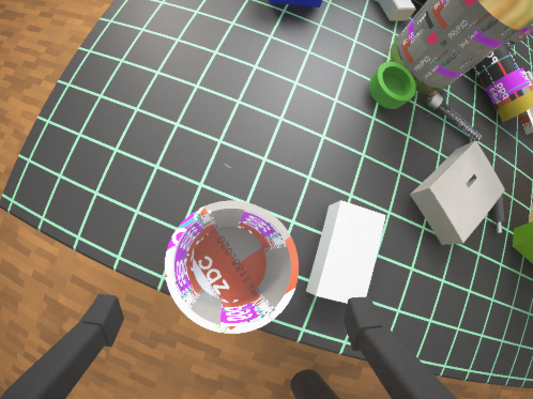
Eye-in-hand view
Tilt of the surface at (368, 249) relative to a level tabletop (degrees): 0
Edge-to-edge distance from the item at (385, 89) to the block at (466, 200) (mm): 63
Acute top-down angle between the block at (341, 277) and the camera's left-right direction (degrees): 74
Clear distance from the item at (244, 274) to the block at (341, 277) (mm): 27
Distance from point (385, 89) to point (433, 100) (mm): 55
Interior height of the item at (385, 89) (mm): 15
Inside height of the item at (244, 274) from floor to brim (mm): 56
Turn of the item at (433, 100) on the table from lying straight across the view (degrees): 33
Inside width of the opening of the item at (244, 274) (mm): 61
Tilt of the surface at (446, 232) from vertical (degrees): 0
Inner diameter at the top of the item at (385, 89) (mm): 28
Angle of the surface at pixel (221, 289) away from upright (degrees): 90
